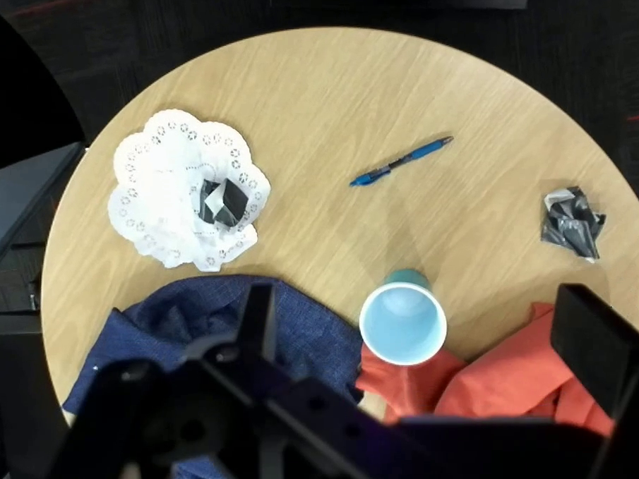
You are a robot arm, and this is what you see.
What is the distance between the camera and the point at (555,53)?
Close to 139.9 cm.
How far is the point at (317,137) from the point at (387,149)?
~9.3 cm
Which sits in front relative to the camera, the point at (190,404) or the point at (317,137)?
The point at (190,404) is the nearer one.
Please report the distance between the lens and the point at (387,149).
Depth: 67.2 cm.
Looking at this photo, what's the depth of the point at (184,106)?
The camera is 70.0 cm from the point at (184,106).
